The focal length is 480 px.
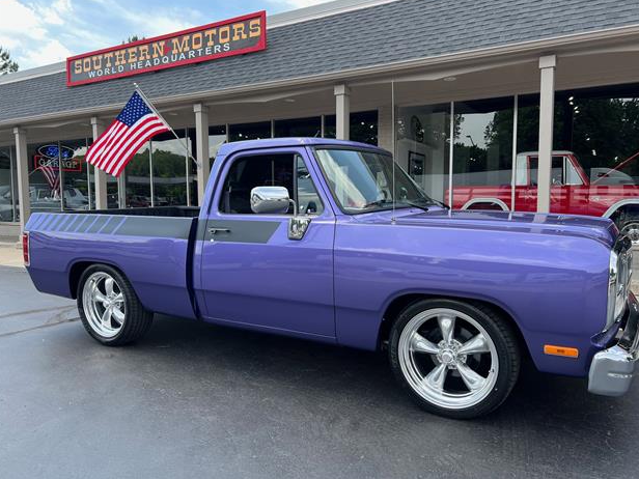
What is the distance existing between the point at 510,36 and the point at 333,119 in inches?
216

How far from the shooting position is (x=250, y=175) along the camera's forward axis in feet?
13.4

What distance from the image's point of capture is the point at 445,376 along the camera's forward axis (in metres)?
3.29

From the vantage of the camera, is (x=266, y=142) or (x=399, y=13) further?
(x=399, y=13)

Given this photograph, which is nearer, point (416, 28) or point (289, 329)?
point (289, 329)

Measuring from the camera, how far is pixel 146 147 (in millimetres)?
15318

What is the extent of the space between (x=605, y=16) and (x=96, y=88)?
1145cm

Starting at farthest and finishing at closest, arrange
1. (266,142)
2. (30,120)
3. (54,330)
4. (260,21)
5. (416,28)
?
(30,120) → (260,21) → (416,28) → (54,330) → (266,142)

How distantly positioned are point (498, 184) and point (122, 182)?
1188 centimetres

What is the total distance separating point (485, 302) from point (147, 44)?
11.5m

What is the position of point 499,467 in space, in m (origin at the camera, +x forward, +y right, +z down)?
(2.68, 1.01, 1.27)

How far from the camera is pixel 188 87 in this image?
35.0ft

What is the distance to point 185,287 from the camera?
415 cm

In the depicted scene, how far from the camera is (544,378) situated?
3904 millimetres

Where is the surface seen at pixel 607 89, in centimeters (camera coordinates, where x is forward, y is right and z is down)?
(903, 543, -283)

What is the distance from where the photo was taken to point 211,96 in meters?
10.2

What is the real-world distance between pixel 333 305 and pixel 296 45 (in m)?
7.59

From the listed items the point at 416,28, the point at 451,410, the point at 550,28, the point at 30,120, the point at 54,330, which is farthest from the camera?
the point at 30,120

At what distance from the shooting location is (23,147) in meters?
13.9

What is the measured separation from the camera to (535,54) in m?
7.05

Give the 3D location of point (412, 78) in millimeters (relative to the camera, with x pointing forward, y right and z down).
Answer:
(8163, 1576, -2737)

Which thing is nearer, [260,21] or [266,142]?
[266,142]

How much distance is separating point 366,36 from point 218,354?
6559mm
